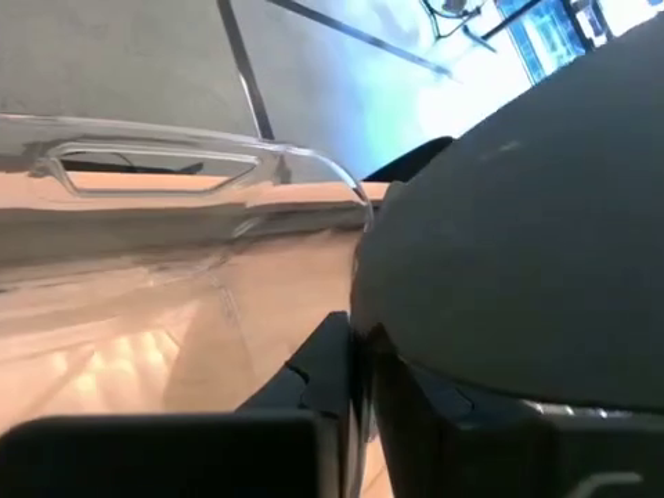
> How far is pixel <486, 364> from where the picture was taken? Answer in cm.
roughly 6.9 cm
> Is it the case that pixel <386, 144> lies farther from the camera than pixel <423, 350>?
yes
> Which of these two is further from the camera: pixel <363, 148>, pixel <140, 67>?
pixel <363, 148>
